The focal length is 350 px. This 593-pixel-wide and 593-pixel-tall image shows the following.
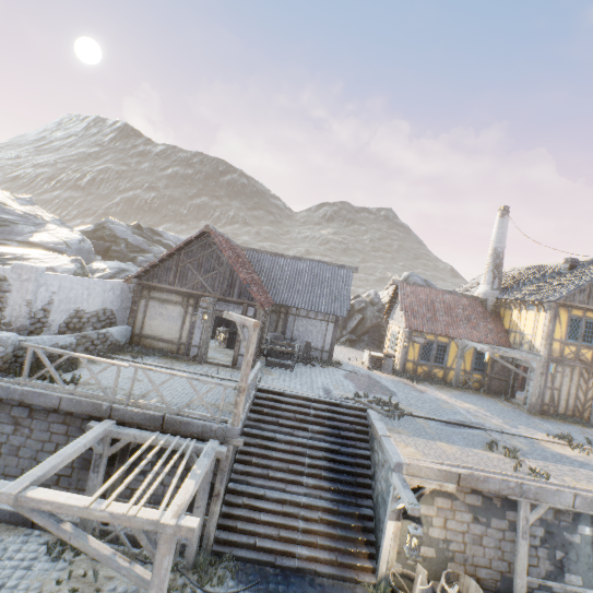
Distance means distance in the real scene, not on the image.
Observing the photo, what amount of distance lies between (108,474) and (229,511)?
3505 millimetres

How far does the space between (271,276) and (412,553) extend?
1561cm

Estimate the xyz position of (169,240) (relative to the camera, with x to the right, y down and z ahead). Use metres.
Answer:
(-12.71, -5.67, 35.19)

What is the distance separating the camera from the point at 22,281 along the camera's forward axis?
11146 mm

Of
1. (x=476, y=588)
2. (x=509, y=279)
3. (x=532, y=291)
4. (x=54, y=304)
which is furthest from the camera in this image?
(x=509, y=279)

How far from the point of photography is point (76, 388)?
9964mm

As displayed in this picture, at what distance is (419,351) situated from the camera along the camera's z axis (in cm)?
2142

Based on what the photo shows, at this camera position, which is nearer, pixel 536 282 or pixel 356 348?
pixel 536 282

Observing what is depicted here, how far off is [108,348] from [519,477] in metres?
15.0

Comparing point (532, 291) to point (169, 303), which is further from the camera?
point (532, 291)

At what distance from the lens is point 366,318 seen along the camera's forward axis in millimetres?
30477

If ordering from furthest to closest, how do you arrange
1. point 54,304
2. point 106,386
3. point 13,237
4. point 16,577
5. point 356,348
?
point 356,348 > point 13,237 > point 54,304 > point 106,386 > point 16,577

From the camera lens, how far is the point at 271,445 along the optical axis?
12.2m

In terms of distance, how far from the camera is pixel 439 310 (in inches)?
871

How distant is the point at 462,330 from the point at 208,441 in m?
17.2

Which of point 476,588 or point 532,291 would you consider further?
point 532,291

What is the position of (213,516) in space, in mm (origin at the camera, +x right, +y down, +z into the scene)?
(-2182, 5785, 9669)

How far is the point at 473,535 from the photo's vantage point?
981 centimetres

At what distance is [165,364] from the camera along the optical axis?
48.3 feet

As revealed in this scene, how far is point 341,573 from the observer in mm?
9729

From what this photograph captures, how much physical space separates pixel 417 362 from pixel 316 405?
33.6 feet

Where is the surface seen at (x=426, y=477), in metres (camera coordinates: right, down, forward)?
(3.57, 4.93, 9.79)

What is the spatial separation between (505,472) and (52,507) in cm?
1095
